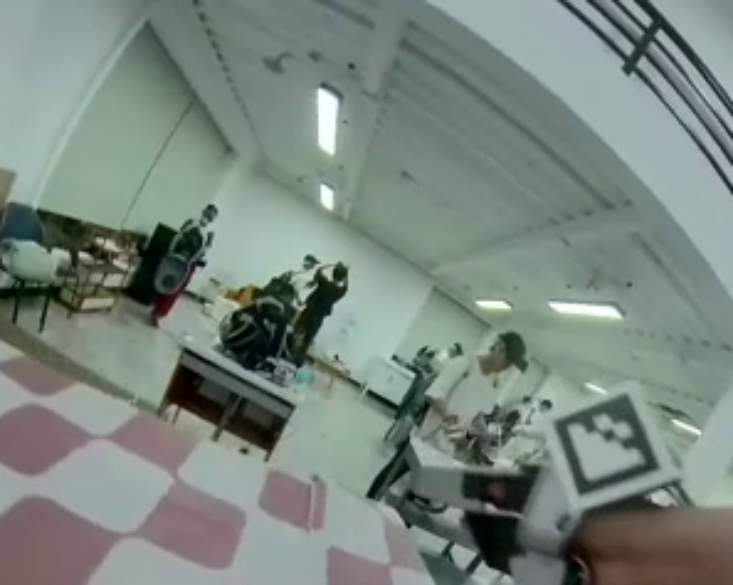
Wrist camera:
- distance the spot at pixel [67, 272] and the spot at pixel [193, 99]
a) 1.87 meters b) 2.64 meters
- b
- Say the depth of the spot at pixel [132, 292].
a) 2.77 meters b) 1.61 meters c) 4.77 meters d) 0.93 meters
- c
- Is the spot at pixel [405, 122] or the spot at pixel [252, 344] the nearer one?
a) the spot at pixel [252, 344] b) the spot at pixel [405, 122]
- a
- Give the depth of the spot at pixel [383, 494] relative to the camera.
a) 0.62 meters b) 2.00 meters c) 1.12 meters
- b
- How far off is the spot at pixel [588, 581] from whoever took this picture?
a) 0.07 meters b) 0.15 meters c) 0.10 meters
- b
- Figure out whether the spot at pixel [67, 272] or the spot at pixel [193, 99] is nearer the camera.
a) the spot at pixel [67, 272] b) the spot at pixel [193, 99]
- a
